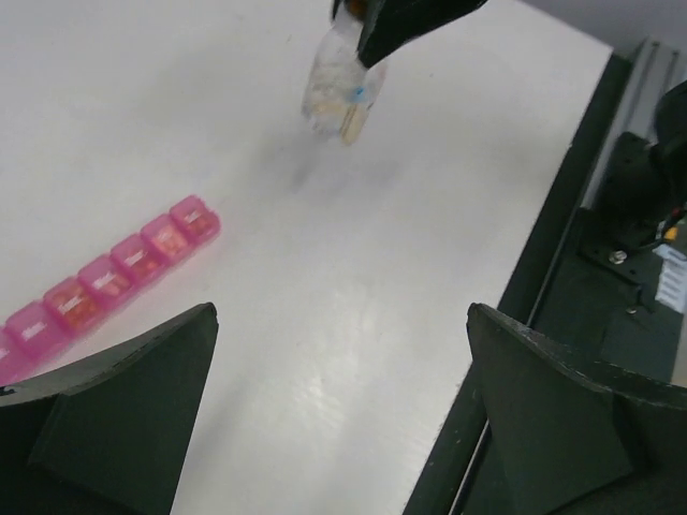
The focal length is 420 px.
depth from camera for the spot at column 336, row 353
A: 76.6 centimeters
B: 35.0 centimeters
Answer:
B
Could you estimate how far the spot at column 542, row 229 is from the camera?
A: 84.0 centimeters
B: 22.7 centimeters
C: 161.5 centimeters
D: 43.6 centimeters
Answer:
D
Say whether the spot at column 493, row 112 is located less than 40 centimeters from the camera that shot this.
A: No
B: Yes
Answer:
A
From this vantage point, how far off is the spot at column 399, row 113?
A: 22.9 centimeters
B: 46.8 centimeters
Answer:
B
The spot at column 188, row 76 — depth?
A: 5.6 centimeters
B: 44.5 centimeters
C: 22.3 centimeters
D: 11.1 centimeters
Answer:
B
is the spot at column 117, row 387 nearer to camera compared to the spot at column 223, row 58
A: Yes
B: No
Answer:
A
